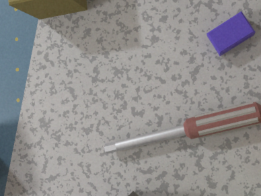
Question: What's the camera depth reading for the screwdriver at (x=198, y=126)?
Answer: 23.7 cm

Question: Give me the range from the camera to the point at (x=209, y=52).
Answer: 25.2 cm

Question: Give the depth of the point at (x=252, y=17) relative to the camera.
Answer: 24.3 cm

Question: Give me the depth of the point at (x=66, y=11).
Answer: 27.8 cm

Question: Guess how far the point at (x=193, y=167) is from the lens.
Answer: 25.4 cm

